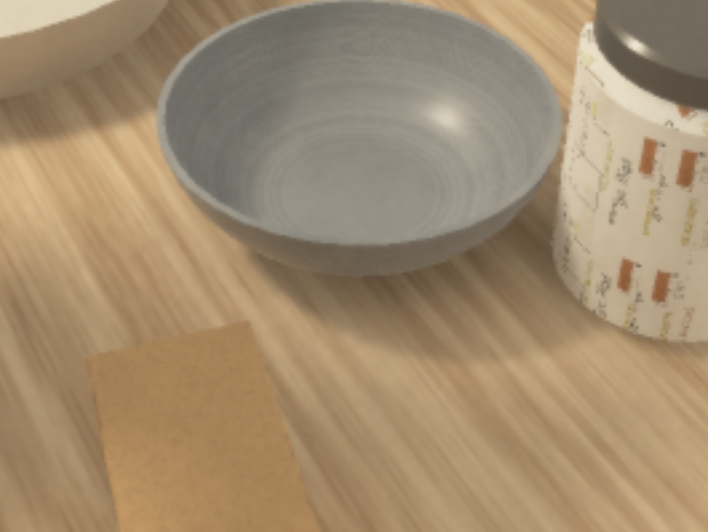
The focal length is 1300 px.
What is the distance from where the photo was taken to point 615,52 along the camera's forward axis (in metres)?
0.387

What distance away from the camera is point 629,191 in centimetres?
40.5

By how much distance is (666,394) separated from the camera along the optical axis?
16.91 inches

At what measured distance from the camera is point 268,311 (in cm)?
45.8

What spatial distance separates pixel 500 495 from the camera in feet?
1.316

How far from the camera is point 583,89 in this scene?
40.7cm

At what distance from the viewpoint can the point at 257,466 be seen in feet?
1.084

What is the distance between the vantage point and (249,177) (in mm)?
499

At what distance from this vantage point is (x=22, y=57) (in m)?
0.519
